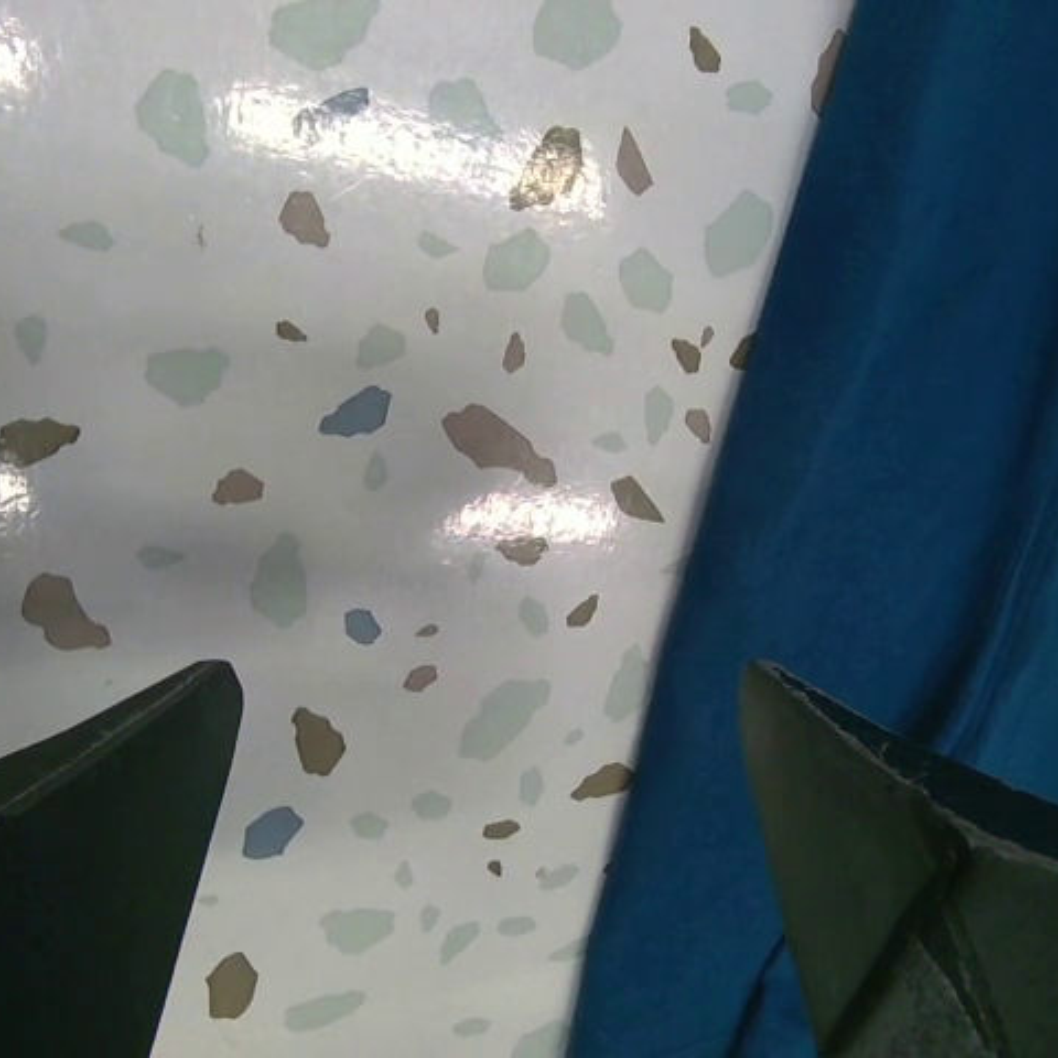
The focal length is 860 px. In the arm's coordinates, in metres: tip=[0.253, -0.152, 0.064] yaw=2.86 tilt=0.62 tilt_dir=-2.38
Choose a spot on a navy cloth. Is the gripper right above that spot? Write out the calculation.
Navy cloth: pixel (962, 527)
Spot straight below the gripper: (411, 571)
Gap right in the picture ≈ 0.157 m
Gap up in the picture ≈ -0.003 m
Picture right, in the arm's axes = (cos(yaw), sin(yaw)) = (cos(2.86), sin(2.86)) = (-0.961, 0.278)
Picture up, in the arm's axes = (-sin(yaw), cos(yaw)) = (-0.278, -0.961)
Move = gap right × picture right + gap up × picture up = 0.157 × (-0.961, 0.278) + (-0.003) × (-0.278, -0.961) = (-0.150, 0.047) m
Goal = tip + move = (0.253, -0.152) + (-0.150, 0.047) = (0.103, -0.105) m
Distance to move = √((-0.150)² + 0.047²) = 0.157 m
Lined up (within 0.02 m)? 0.157 ≥ 0.02, so no
